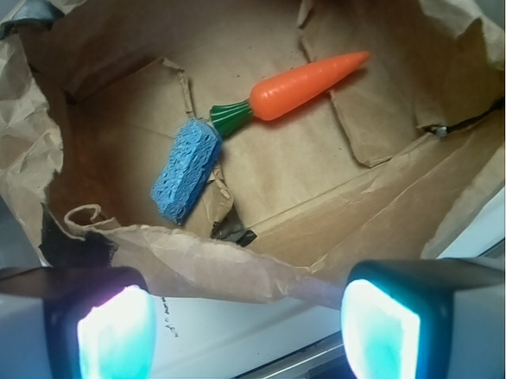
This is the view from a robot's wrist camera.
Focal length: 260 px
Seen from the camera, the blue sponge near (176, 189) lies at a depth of seventeen centimetres.
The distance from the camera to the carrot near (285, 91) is eighteen centimetres.
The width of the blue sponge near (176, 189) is three centimetres.
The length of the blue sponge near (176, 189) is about seven centimetres.
